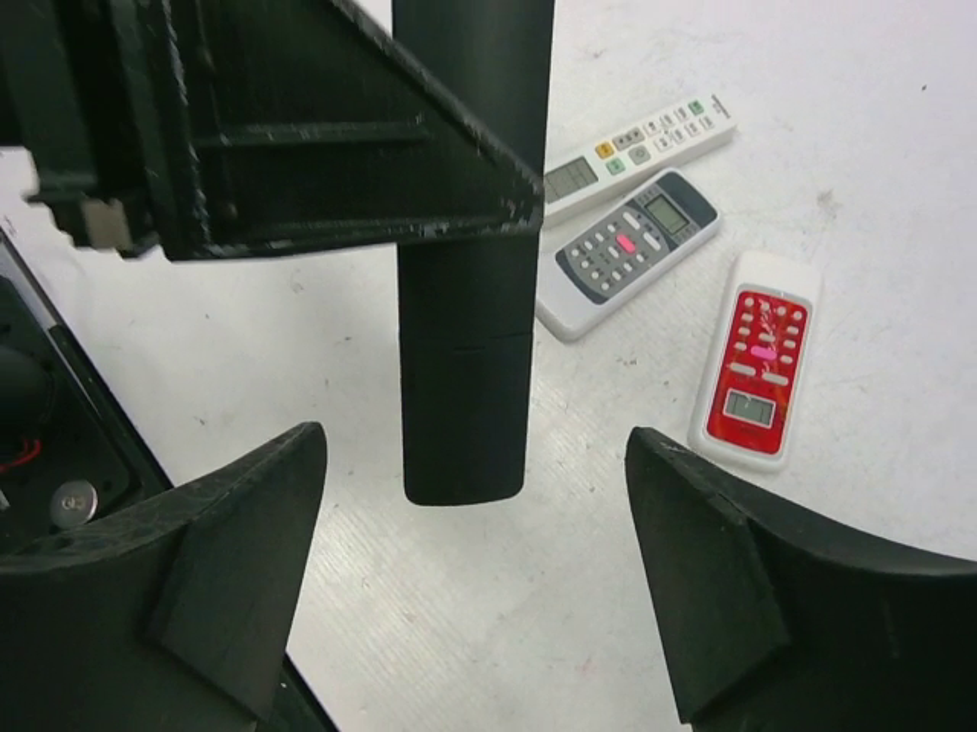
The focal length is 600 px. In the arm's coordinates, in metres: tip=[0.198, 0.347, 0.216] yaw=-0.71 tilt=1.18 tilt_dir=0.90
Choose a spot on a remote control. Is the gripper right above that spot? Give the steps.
Remote control: pixel (663, 221)
Going straight down, the gripper lands at: (483, 457)
Gap right in the image ~ 0.100 m
Gap up in the image ~ 0.175 m
Image right, in the arm's axes = (cos(yaw), sin(yaw)) = (cos(-0.71), sin(-0.71)) = (0.758, -0.652)
Image up, in the arm's axes = (-sin(yaw), cos(yaw)) = (0.652, 0.758)
Move = gap right * image right + gap up * image up = 0.100 * (0.758, -0.652) + 0.175 * (0.652, 0.758) = (0.190, 0.067) m
New position = tip + move = (0.198, 0.347) + (0.190, 0.067) = (0.388, 0.414) m
Length of the move = sqrt(0.190**2 + 0.067**2) = 0.201 m
Lined up (within 0.02 m)? 0.201 >= 0.02, so no
